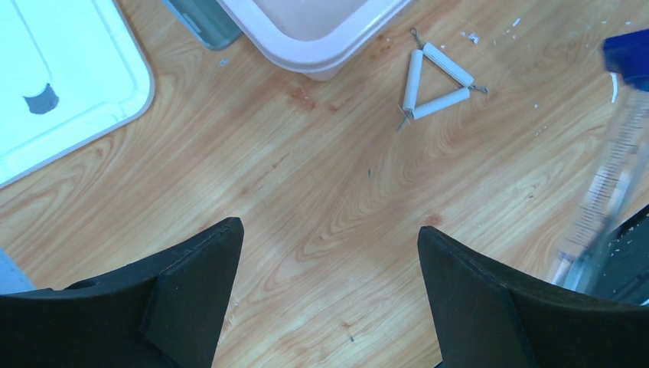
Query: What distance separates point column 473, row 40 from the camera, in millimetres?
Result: Maybe 303 millimetres.
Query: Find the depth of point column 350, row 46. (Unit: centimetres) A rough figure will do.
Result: The camera is 17 centimetres from point column 350, row 46.
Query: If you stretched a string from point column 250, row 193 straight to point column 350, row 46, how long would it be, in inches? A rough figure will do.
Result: 7 inches
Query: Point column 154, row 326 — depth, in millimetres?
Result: Approximately 77 millimetres.
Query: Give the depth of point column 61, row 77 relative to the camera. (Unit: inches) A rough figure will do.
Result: It's 12 inches away.
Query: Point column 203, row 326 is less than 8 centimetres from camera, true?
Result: No.
